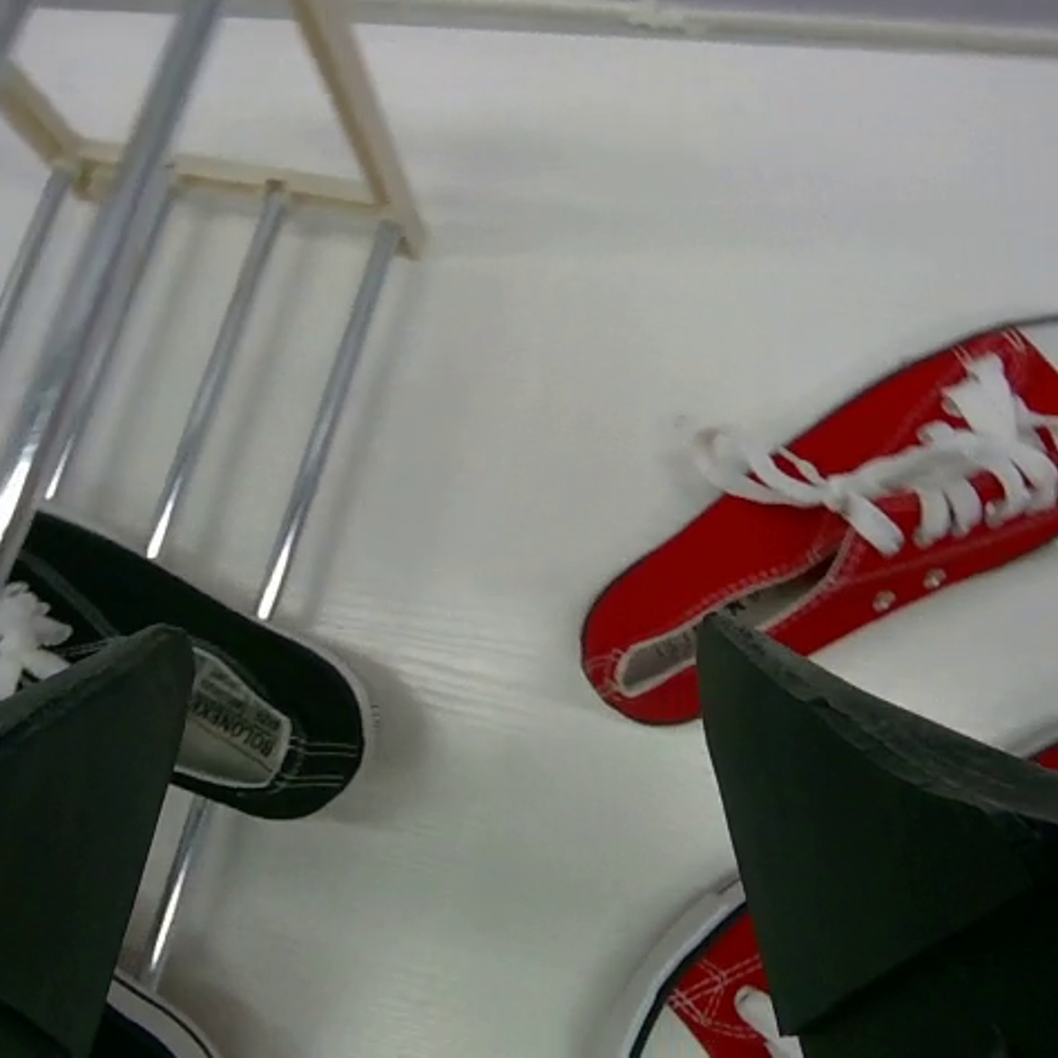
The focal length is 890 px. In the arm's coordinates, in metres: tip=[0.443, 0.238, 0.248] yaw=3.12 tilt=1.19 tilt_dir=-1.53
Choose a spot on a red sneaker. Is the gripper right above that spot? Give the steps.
Red sneaker: at (1007, 434)
Going straight down, the gripper lands at: (547, 741)
Offset right in the picture ≈ 0.172 m
Offset up in the picture ≈ 0.099 m
Picture right, in the arm's axes = (cos(yaw), sin(yaw)) = (cos(3.12), sin(3.12)) = (-1.000, 0.022)
Picture up, in the arm's axes = (-sin(yaw), cos(yaw)) = (-0.022, -1.000)
Move = offset right × picture right + offset up × picture up = 0.172 × (-1.000, 0.022) + 0.099 × (-0.022, -1.000) = (-0.174, -0.095) m
Target = tip + move = (0.443, 0.238) + (-0.174, -0.095) = (0.269, 0.143) m
Distance to move = √((-0.174)² + (-0.095)²) = 0.198 m
Lined up (within 0.02 m)? 0.198 ≥ 0.02, so no
